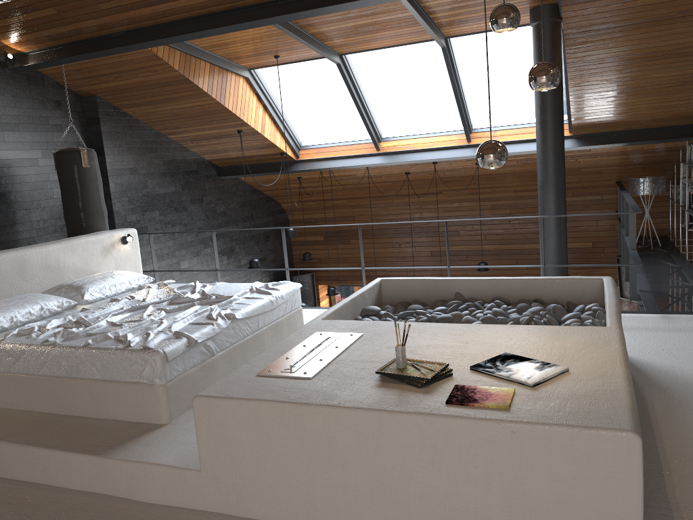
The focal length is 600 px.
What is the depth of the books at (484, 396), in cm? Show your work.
Endpoints: (449, 394), (512, 399)
Physical span ≈ 25.6 cm
Span in pixels = sqrt((512 - 449)^2 + (399 - 394)^2) = 63 px
Depth = focal length * physical span / span in pixels = 600 * 25.6 / 63 = 243.8 cm
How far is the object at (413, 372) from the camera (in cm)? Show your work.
Endpoints: (376, 372), (448, 363)
Physical span ≈ 33.1 cm
Span in pixels = sqrt((448 - 376)^2 + (372 - 363)^2) = 73 px
Depth = focal length * physical span / span in pixels = 600 * 33.1 / 73 = 272.1 cm
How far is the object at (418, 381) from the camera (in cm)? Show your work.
Endpoints: (380, 374), (451, 370)
Physical span ≈ 33.0 cm
Span in pixels = sqrt((451 - 380)^2 + (374 - 370)^2) = 71 px
Depth = focal length * physical span / span in pixels = 600 * 33.0 / 71 = 278.9 cm
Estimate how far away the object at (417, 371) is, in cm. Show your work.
Endpoints: (383, 366), (451, 375)
Physical span ≈ 31.9 cm
Span in pixels = sqrt((451 - 383)^2 + (375 - 366)^2) = 69 px
Depth = focal length * physical span / span in pixels = 600 * 31.9 / 69 = 277.4 cm
